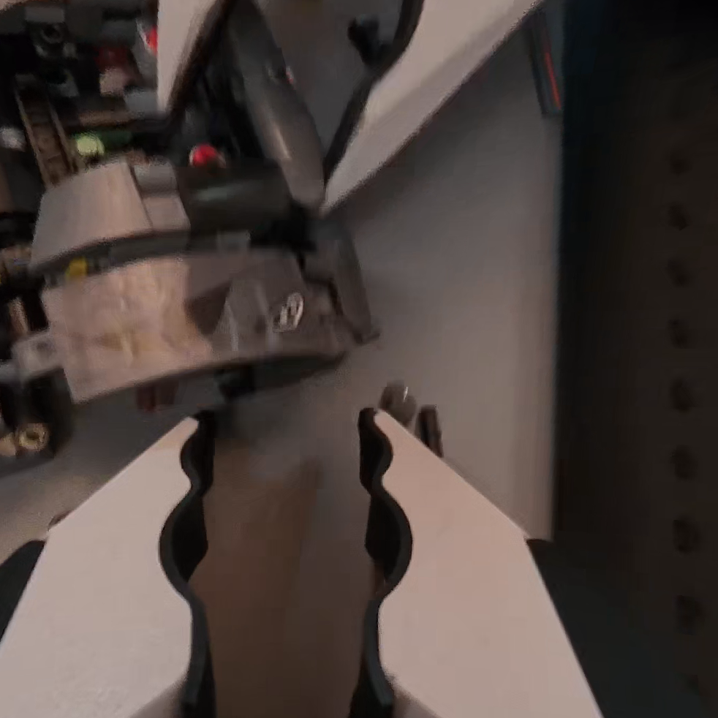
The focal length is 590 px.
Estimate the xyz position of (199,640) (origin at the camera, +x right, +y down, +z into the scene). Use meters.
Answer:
(-0.021, 0.037, 0.068)

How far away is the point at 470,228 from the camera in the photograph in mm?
219

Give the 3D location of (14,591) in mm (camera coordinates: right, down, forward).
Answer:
(-49, 33, 73)

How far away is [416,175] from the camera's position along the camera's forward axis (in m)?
0.220

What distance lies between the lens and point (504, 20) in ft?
0.451

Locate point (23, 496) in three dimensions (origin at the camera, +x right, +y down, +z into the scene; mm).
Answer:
(-83, 35, 133)

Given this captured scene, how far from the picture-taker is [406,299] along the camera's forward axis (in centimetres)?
19.8

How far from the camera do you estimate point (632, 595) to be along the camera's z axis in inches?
6.29

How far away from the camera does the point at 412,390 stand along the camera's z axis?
0.185 m

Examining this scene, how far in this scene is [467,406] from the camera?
7.45 inches

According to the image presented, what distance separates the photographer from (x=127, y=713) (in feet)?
0.187

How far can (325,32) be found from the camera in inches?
9.10
